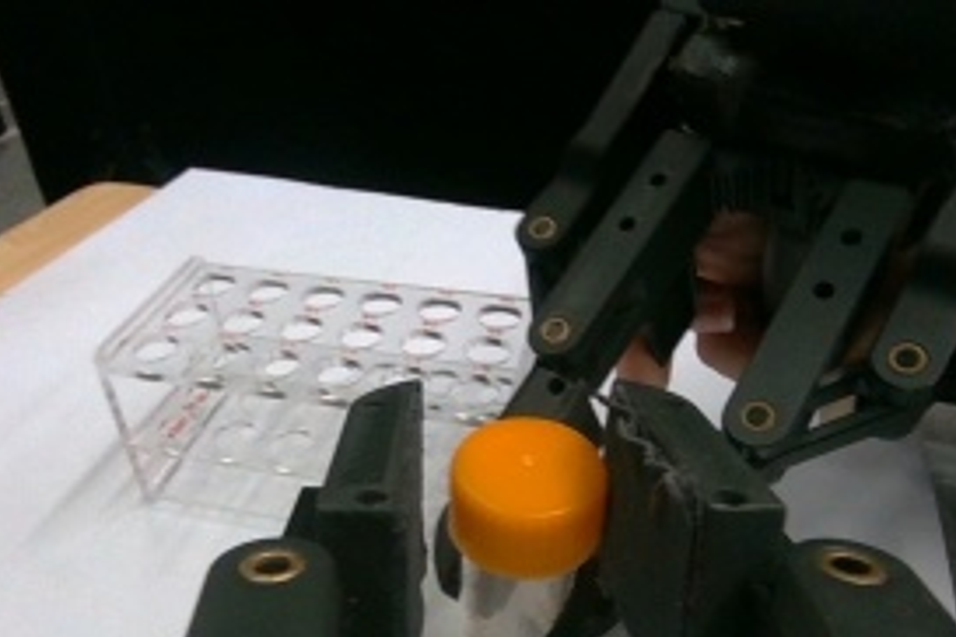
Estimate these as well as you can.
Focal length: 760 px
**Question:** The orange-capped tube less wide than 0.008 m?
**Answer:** no

